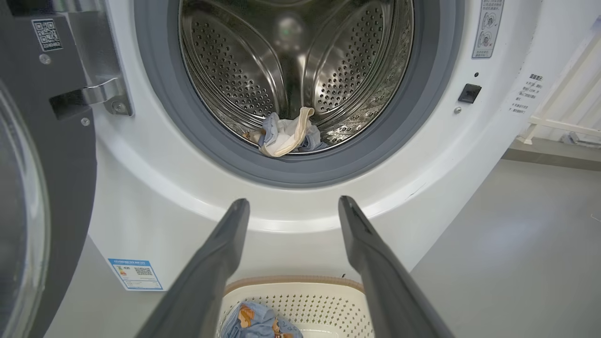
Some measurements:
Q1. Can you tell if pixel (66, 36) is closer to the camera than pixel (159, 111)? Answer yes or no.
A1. Yes.

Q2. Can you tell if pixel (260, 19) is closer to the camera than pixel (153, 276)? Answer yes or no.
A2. No.

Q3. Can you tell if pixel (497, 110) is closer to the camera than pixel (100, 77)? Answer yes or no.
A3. No.

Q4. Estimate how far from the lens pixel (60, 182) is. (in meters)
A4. 0.177 m.

